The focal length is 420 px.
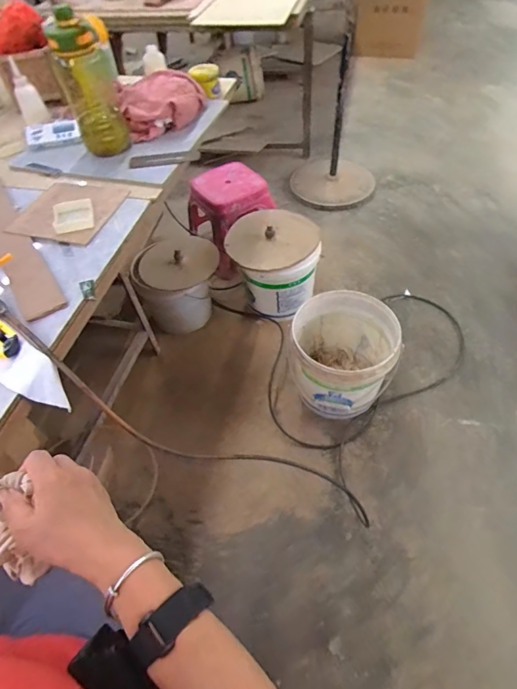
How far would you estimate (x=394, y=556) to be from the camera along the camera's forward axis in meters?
1.081

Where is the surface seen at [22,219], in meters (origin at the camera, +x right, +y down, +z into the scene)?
(-0.456, -0.242, 0.812)

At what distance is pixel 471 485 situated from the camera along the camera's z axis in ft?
3.858

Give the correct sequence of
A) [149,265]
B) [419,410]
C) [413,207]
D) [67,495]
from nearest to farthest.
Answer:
[67,495], [419,410], [149,265], [413,207]

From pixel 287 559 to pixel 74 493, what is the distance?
2.928 feet

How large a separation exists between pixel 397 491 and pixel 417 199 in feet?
4.814

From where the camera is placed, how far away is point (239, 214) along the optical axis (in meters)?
1.625

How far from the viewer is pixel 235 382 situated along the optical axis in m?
1.475

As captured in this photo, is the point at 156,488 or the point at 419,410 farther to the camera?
the point at 419,410

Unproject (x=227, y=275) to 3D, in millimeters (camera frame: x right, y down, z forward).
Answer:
(-134, -300, 1830)

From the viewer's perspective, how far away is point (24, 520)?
0.334m

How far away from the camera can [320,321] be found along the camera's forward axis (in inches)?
53.10

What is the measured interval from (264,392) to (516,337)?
93.8cm

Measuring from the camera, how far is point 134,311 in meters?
1.497

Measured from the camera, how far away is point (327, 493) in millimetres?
1191

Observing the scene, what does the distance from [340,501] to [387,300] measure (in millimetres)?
841

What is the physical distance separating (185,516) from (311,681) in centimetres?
48.3

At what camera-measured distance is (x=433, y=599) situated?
1.046 meters

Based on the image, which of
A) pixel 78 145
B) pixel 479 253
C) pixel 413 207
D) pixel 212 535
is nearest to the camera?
pixel 78 145

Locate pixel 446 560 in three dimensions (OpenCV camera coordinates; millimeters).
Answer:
(483, 555, 1080)

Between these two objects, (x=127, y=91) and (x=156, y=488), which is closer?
(x=127, y=91)

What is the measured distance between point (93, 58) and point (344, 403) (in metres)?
1.029

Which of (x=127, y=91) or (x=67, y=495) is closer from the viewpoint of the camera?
(x=67, y=495)
